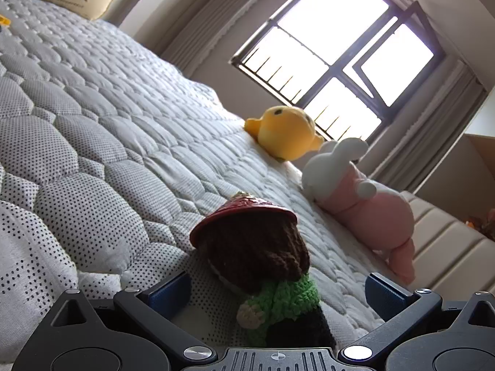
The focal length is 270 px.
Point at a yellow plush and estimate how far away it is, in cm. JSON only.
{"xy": [284, 135], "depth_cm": 91.1}
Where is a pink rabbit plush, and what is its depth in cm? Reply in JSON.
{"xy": [364, 207], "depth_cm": 74.0}
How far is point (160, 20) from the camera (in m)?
1.608
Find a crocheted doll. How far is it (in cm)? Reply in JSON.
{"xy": [262, 259], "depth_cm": 14.6}
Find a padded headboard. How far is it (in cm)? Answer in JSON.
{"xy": [476, 269], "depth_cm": 64.3}
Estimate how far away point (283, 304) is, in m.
0.133
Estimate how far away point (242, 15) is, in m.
1.831
